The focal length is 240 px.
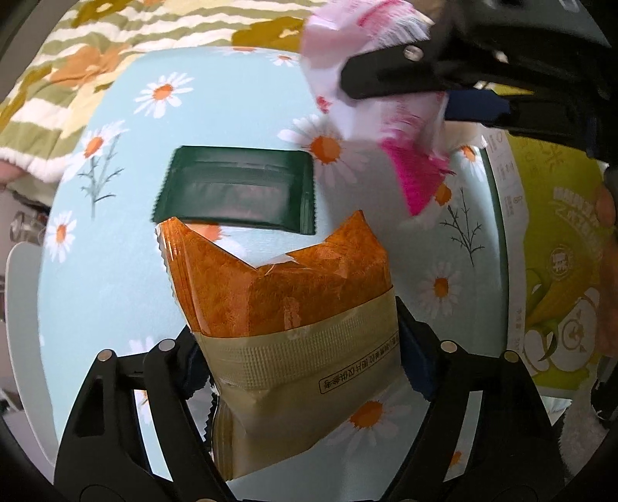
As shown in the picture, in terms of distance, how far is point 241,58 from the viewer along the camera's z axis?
16.9 centimetres

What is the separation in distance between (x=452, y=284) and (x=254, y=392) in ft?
0.50

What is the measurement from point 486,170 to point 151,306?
306mm

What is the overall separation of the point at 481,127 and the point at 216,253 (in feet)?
0.89

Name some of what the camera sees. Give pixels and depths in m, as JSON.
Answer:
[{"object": "orange packet", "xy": [286, 285], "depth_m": 0.070}]

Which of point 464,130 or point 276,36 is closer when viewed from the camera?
point 464,130

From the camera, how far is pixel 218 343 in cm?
6.4

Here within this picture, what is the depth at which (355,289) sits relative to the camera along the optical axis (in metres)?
0.08

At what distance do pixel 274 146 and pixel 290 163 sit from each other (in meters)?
0.02

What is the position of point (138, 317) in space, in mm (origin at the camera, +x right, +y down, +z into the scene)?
(-102, 49, 109)

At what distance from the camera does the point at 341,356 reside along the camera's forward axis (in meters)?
0.07

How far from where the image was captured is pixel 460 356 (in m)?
0.06

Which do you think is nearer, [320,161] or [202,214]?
[202,214]

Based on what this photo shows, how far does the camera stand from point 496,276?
6.39 inches

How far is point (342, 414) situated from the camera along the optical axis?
7.3 centimetres

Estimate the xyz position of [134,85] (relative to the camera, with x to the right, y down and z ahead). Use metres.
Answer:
(-0.163, -0.139, 0.141)

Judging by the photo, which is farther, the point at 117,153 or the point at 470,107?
the point at 117,153

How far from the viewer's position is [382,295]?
87mm
